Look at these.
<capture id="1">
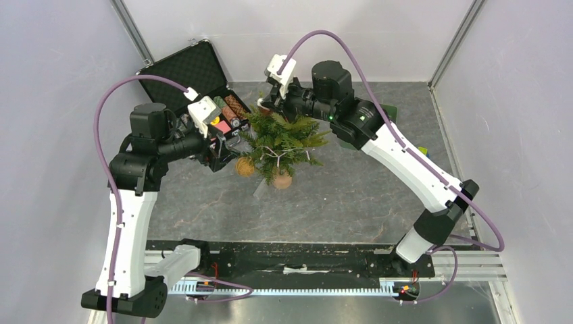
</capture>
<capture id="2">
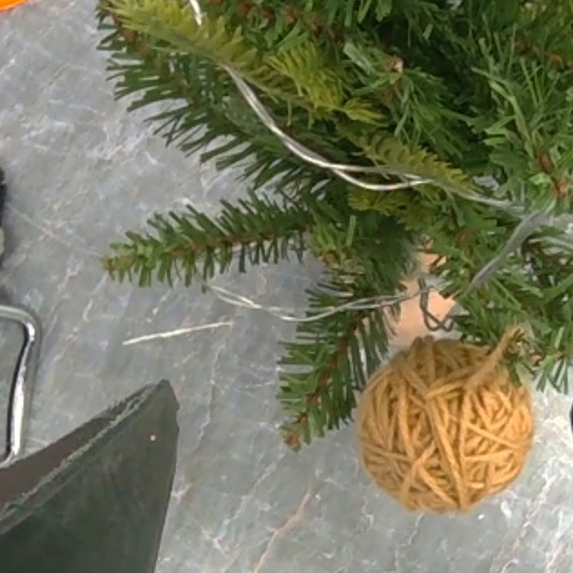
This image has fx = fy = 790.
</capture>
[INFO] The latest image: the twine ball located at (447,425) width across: 0.052 m
